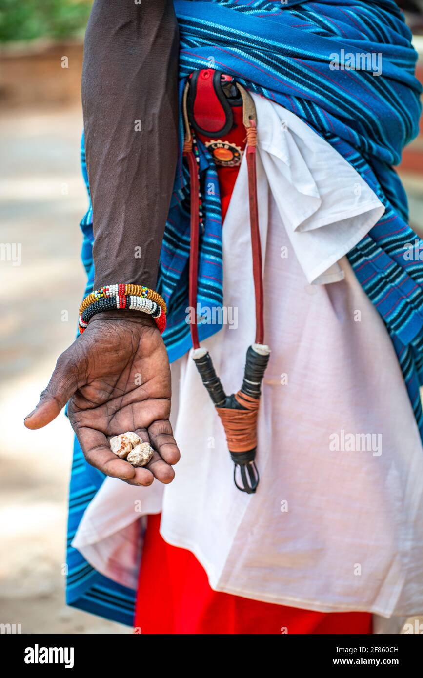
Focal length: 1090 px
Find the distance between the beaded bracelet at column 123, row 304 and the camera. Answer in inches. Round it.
Around 42 inches.
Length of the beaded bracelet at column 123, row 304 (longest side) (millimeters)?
Approximately 82 millimeters.
